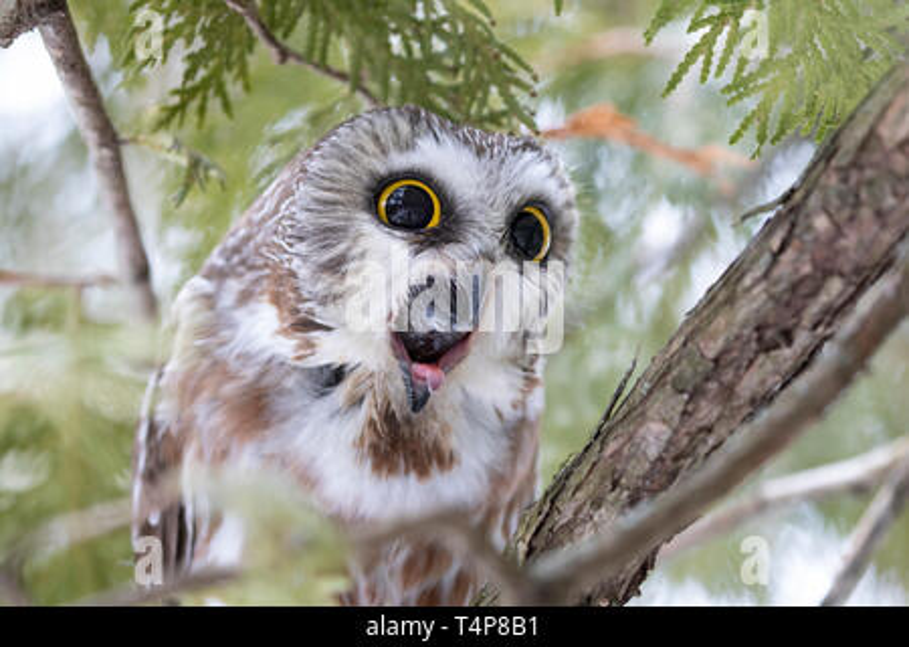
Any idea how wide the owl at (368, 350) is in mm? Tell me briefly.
Close to 84 mm.
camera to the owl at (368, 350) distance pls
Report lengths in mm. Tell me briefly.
284 mm.
